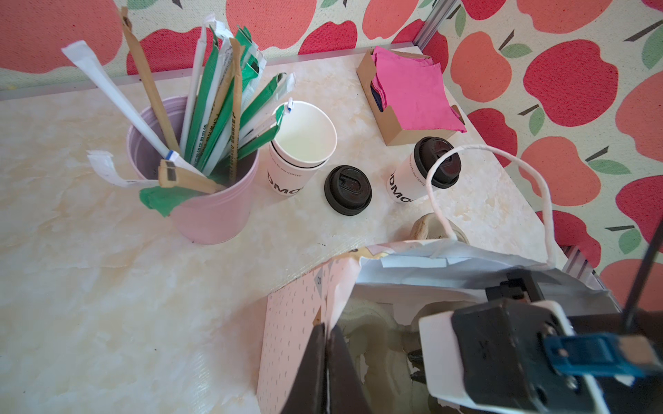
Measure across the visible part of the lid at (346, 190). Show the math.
True size ≈ 8.5 cm
Endpoints: (331, 206), (363, 174)
Size in the image = √((363 − 331)² + (206 − 174)²) = 45 px
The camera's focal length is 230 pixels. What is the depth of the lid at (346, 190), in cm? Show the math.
Depth = focal length × true size / size in the image = 230 × 8.5 / 45 = 43.4 cm
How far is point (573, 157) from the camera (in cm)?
58.0
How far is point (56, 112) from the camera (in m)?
0.320
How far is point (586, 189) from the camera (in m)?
0.583
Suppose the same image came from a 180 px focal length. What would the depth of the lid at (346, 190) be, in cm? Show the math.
Depth = focal length × true size / size in the image = 180 × 8.5 / 45 = 34.0 cm
